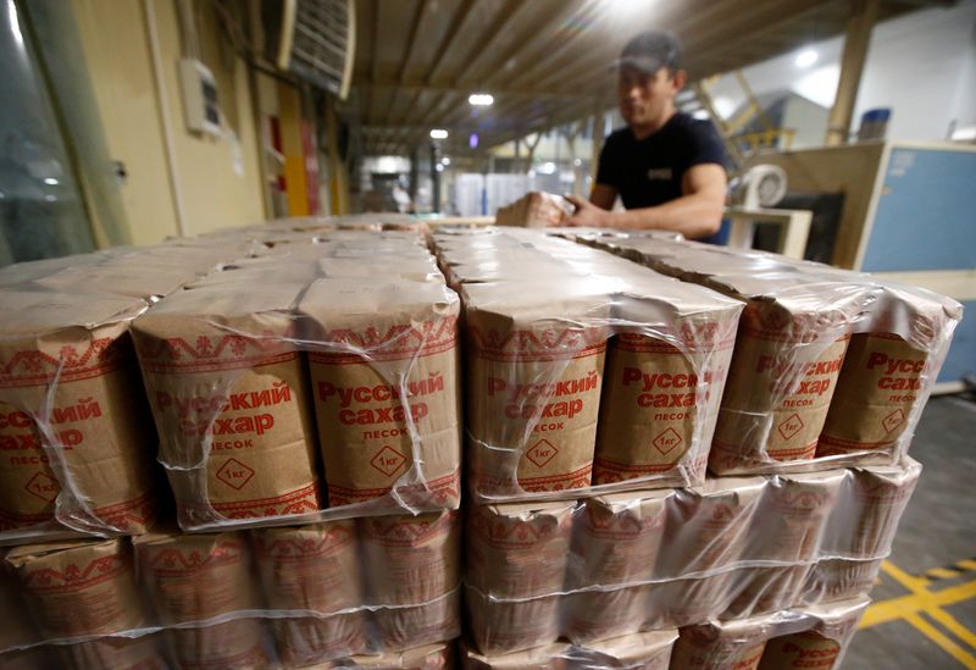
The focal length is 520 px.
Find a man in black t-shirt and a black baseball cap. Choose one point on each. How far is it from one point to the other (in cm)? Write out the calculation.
Man in black t-shirt: at (656, 151), depth ≈ 167.6 cm
Black baseball cap: at (650, 51), depth ≈ 155.6 cm
Gap across the image ≈ 26.2 cm
Depth gap = 167.6 - 155.6 = 12.0 cm
Distance = sqrt(gap across the image^2 + depth gap^2) = sqrt(26.2^2 + 12.0^2) = 28.8 cm
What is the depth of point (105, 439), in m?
0.62
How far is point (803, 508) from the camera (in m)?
0.79
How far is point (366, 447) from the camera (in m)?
0.65
